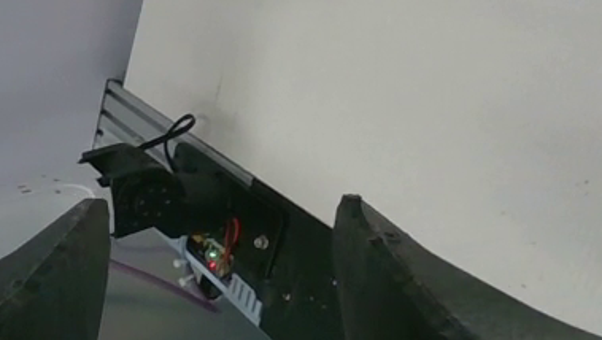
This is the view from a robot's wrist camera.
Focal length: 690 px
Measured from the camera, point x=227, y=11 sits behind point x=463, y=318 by 63.5cm.
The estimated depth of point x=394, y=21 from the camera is 55.6cm.
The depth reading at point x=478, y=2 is 50.0cm.
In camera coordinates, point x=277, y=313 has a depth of 64.8cm.
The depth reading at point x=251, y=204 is 67.5cm.
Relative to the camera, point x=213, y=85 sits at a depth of 73.5cm.
